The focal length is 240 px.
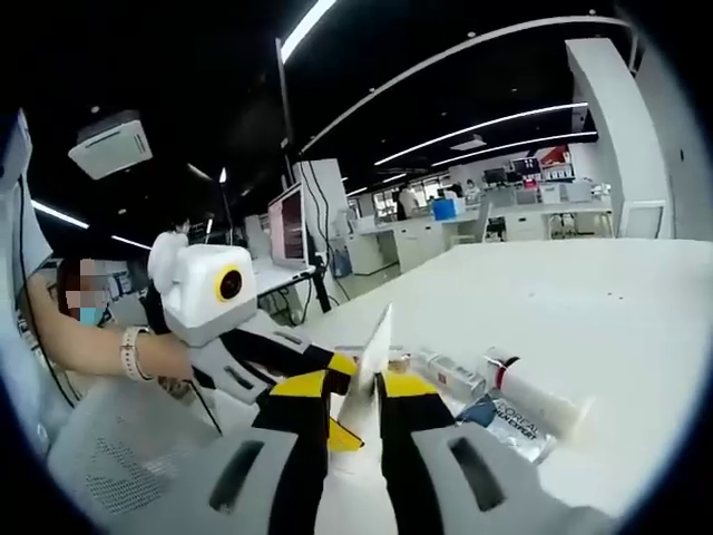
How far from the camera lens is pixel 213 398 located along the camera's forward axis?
1.046 ft

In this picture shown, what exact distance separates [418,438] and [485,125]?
17.188ft

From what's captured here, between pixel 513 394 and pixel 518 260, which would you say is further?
pixel 518 260

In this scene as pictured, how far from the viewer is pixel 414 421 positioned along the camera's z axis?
0.217ft

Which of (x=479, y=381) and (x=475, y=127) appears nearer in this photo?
(x=479, y=381)

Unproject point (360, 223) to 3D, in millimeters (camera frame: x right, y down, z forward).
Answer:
(94, -725, 3877)

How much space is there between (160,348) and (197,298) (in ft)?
0.267

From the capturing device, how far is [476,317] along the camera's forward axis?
0.407m

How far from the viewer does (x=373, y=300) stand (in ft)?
2.164

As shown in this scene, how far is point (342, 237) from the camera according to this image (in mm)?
4066

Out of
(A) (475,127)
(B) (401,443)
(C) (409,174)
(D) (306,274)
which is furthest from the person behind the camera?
(C) (409,174)

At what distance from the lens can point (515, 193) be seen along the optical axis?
3200 millimetres

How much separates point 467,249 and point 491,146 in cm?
518.9

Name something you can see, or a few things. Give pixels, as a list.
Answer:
- broad white bench (602,323)

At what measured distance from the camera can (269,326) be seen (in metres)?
0.191

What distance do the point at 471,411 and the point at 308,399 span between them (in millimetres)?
222

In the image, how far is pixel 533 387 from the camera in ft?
0.541

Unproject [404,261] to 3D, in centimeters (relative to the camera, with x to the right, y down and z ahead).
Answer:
(67.7, -7.5, 312.7)
